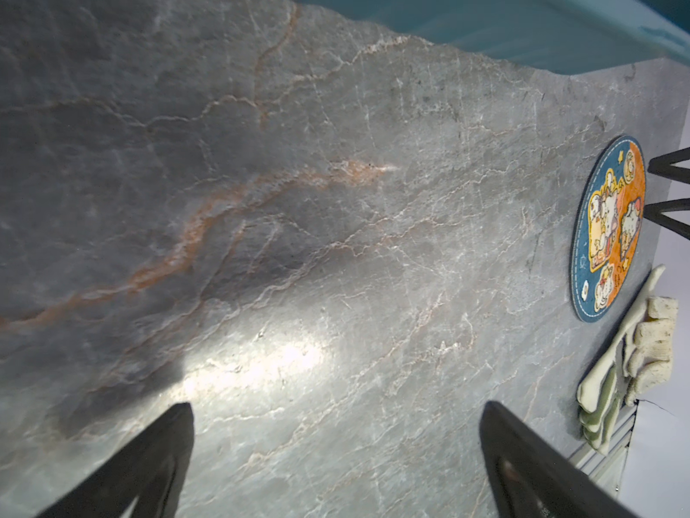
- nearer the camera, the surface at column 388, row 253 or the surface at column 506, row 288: The surface at column 388, row 253.
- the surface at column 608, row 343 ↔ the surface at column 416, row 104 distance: 41.6 centimetres.
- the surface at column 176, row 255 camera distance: 9.8 centimetres.
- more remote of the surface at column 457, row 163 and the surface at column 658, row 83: The surface at column 658, row 83.
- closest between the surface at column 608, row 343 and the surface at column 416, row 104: The surface at column 416, row 104.
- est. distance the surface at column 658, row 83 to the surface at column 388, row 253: 39.4 centimetres.
